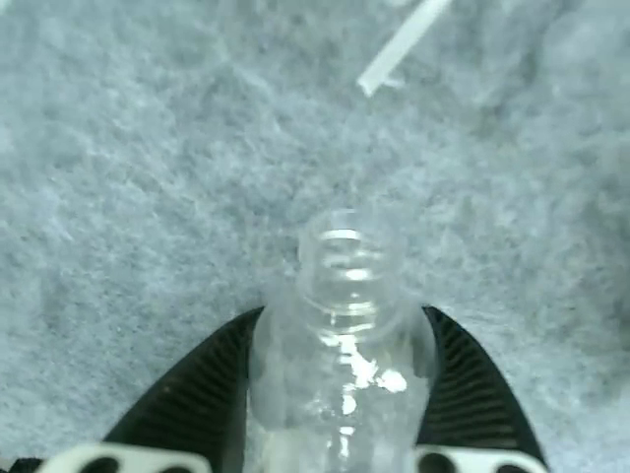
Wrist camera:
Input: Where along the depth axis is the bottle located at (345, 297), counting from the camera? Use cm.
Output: ~10.6 centimetres
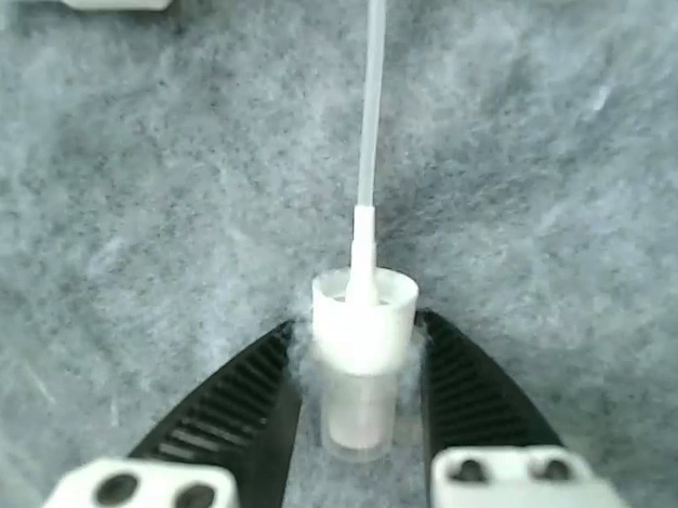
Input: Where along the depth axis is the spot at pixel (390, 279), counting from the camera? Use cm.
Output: ~11.3 centimetres
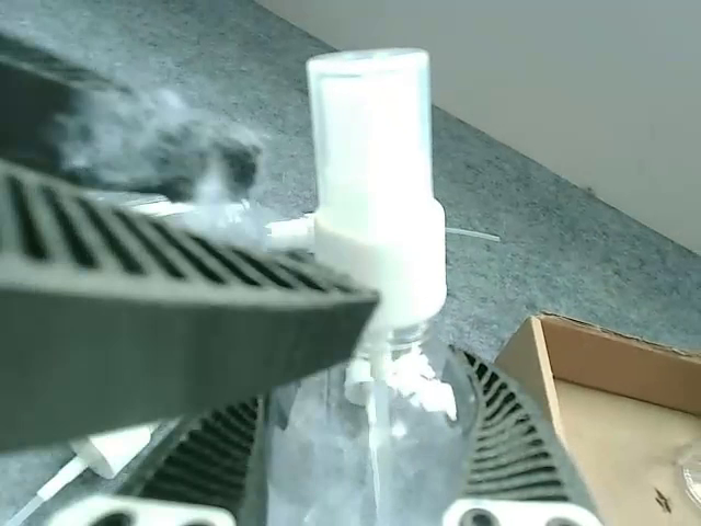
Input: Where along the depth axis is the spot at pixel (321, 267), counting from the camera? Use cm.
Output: ~7.9 centimetres
